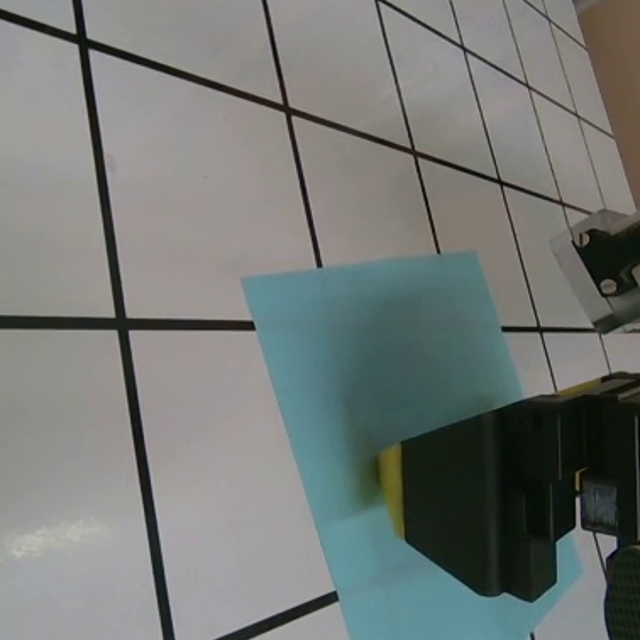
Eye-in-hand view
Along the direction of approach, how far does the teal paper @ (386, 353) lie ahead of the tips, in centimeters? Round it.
20 centimeters or so.
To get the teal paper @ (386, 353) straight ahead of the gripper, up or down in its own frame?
You'd move down.
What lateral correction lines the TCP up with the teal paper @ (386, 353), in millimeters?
Just about 47 millimeters to the right.
